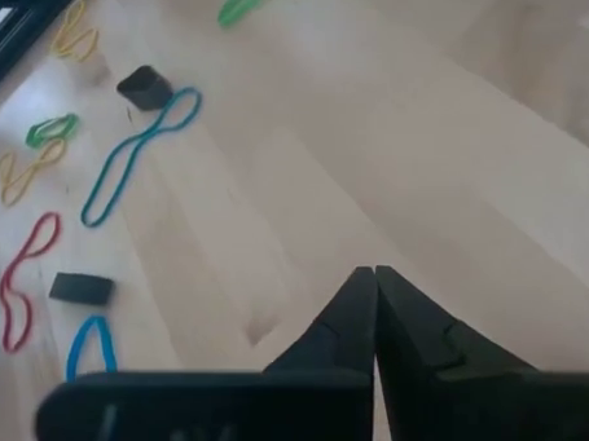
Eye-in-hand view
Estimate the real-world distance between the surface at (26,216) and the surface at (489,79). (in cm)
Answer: 41.5
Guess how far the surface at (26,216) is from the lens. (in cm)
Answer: 41.7
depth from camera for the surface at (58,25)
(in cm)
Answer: 55.0
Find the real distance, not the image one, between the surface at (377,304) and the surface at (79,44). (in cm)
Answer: 53.3
